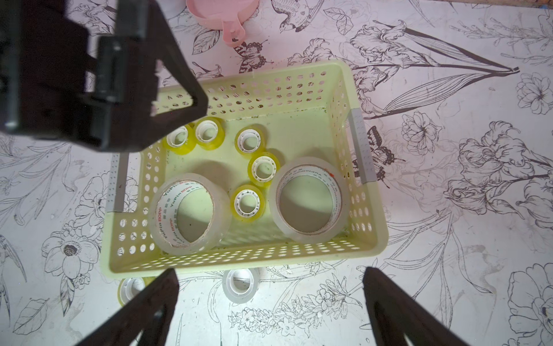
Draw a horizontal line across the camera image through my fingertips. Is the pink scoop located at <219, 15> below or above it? In the camera image, the pink scoop located at <219, 15> is above the fingertips.
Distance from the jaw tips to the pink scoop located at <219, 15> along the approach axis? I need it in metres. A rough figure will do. Close to 0.39 m.
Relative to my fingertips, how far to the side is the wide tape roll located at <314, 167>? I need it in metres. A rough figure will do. From here, 0.05 m to the right.
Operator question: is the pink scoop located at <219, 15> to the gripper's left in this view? Yes
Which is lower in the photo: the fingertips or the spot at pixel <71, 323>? The spot at pixel <71, 323> is lower in the photo.
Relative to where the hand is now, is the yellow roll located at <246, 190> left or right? The yellow roll located at <246, 190>? left.
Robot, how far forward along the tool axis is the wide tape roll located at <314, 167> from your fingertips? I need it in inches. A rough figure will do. Around 7 in forward.
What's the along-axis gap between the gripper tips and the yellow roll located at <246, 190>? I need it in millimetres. Roughly 173 mm ahead of the tips.
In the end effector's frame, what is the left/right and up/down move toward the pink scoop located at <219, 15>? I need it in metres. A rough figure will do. The in-plane displacement from the gripper axis to the pink scoop located at <219, 15> amounts to 0.10 m to the left and 0.17 m up.
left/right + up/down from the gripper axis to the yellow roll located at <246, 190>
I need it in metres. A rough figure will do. Shift 0.04 m to the left and 0.06 m down.
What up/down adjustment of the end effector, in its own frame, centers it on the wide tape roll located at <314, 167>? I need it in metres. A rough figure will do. You'd move 0.02 m down.
